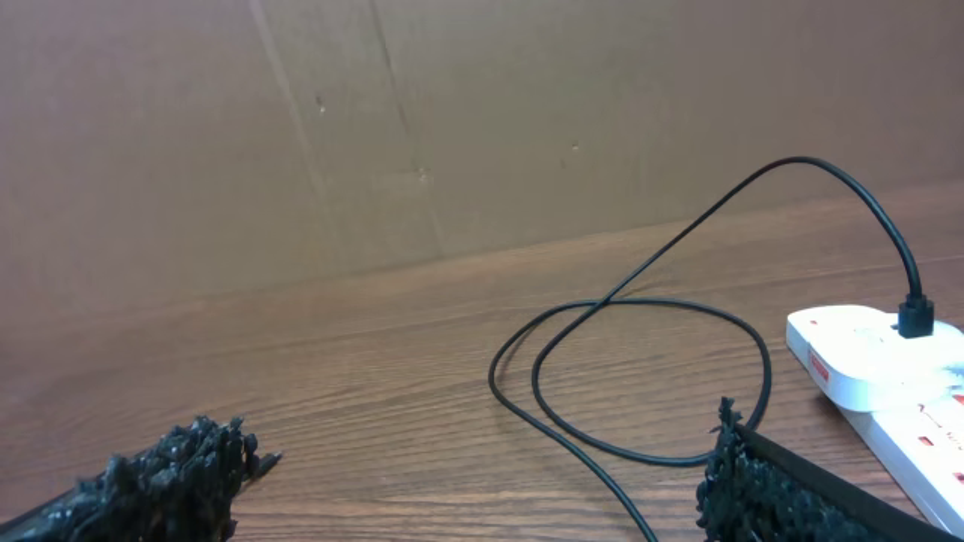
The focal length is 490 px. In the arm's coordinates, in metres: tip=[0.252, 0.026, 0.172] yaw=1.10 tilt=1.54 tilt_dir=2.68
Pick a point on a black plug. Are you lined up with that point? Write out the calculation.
Black plug: at (915, 315)
Where the gripper would land if lowered vertically: below the image
Offset right in the image ~ 0.209 m
Offset up in the image ~ 0.150 m
Image right, in the arm's axes = (cos(yaw), sin(yaw)) = (cos(1.10), sin(1.10)) = (0.454, 0.891)
Image up, in the arm's axes = (-sin(yaw), cos(yaw)) = (-0.891, 0.454)
Move = offset right * image right + offset up * image up = 0.209 * (0.454, 0.891) + 0.150 * (-0.891, 0.454) = (-0.039, 0.254) m
New position = tip + move = (0.252, 0.026) + (-0.039, 0.254) = (0.213, 0.280) m
Distance to move = sqrt((-0.039)**2 + 0.254**2) = 0.257 m
Lined up (within 0.02 m)? 0.257 >= 0.02, so no
